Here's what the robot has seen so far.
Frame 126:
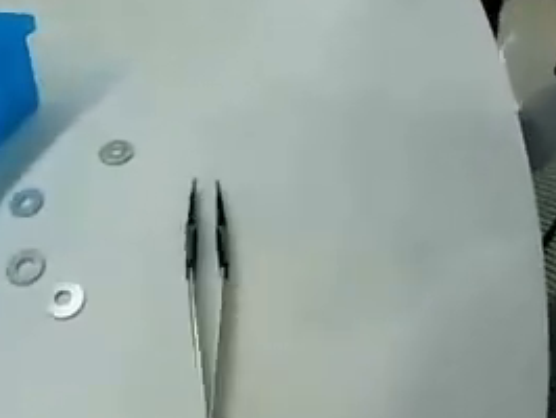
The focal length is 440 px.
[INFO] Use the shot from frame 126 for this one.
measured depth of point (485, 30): 0.374 m.
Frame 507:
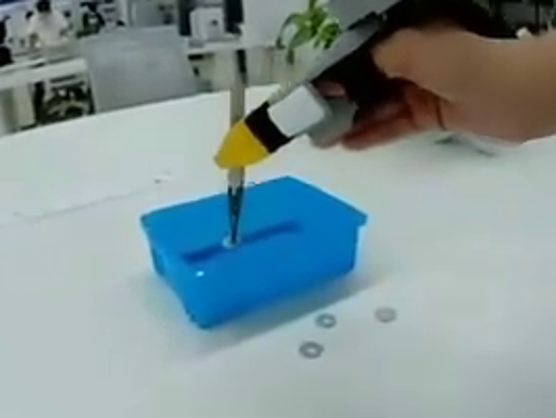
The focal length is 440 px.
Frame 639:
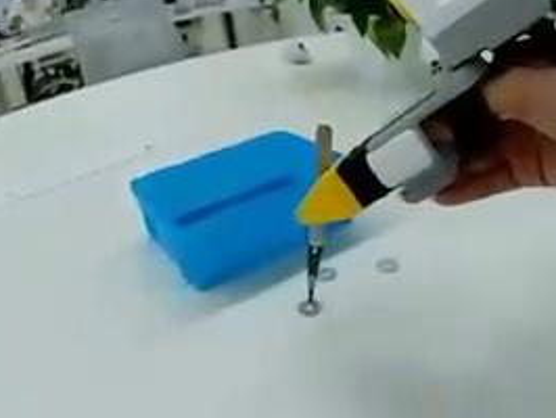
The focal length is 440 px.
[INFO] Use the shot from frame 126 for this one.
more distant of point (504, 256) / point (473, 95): Point (473, 95).
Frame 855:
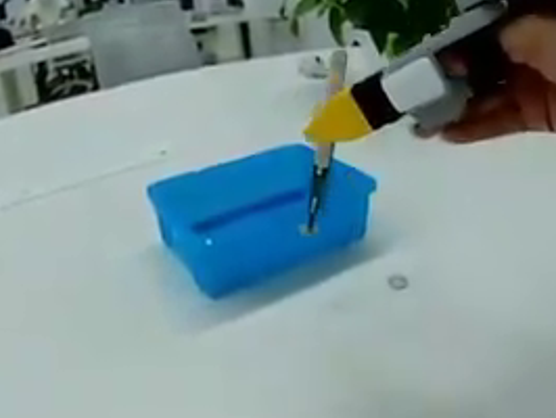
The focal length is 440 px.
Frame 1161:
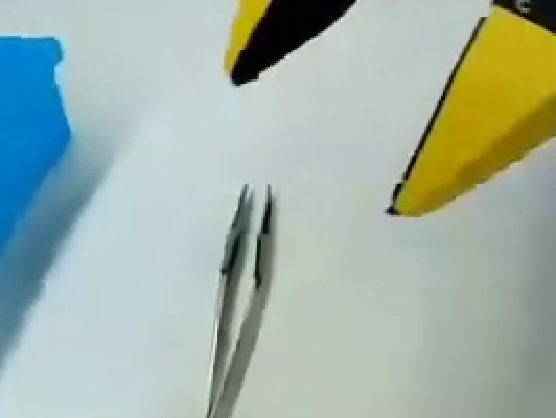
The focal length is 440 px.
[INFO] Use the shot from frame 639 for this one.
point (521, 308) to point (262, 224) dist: 0.202 m.
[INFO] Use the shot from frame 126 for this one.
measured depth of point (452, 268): 0.178 m.
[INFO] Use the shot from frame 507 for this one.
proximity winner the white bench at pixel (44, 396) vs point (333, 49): Point (333, 49).
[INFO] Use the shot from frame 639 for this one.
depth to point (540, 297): 0.282 m.
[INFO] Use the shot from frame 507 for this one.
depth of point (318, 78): 0.220 m.
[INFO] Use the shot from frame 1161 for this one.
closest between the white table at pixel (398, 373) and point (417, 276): The white table at pixel (398, 373).
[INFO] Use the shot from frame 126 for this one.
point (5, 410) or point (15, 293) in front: Point (5, 410).
